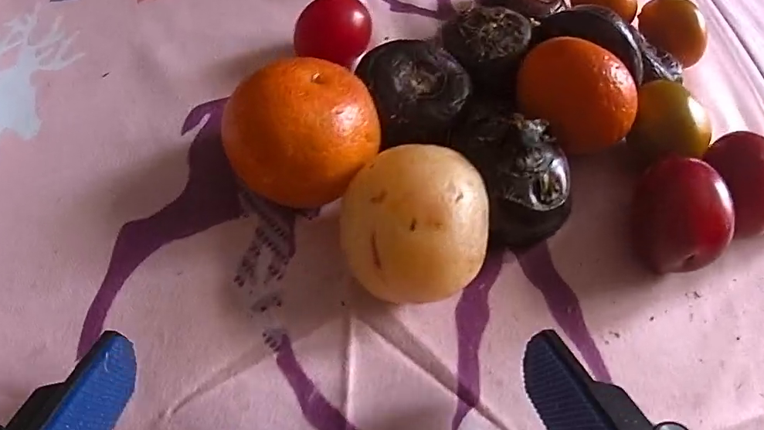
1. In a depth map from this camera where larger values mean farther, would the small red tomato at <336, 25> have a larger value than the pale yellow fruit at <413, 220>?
yes
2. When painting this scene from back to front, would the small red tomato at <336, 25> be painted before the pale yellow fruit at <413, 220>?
yes
